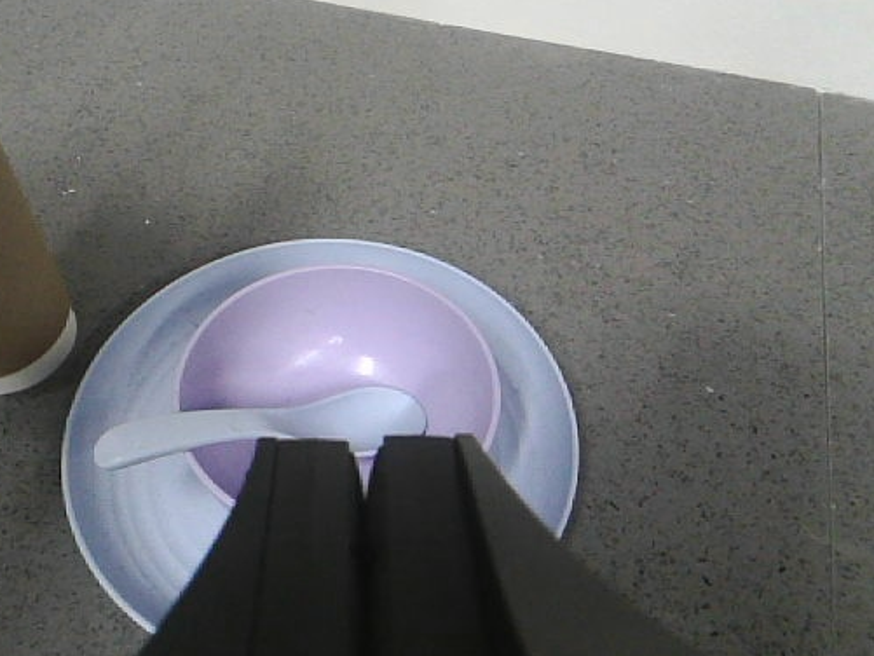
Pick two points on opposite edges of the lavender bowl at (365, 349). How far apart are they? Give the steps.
True span: about 12.6 cm
Opposite edges: (199, 329), (495, 366)
Span in pixels = sqrt((495 - 199)^2 + (366 - 329)^2) = 298 px
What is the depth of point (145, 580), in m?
0.34
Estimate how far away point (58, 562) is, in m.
0.36
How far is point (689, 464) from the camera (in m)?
0.40
